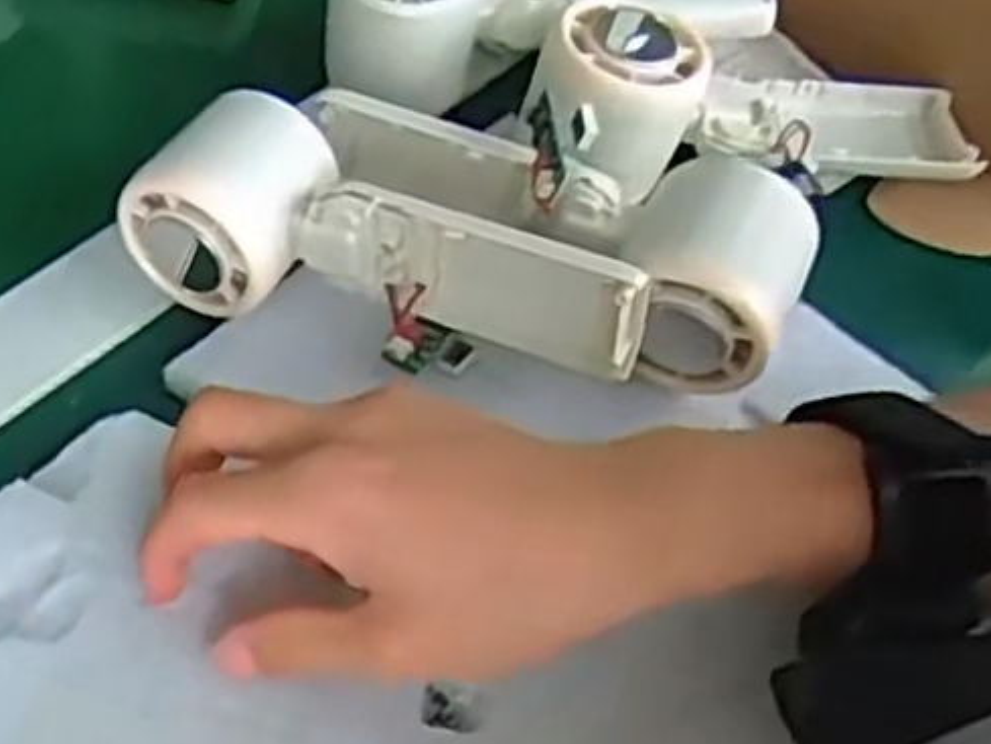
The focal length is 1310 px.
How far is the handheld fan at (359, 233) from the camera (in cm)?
41.6
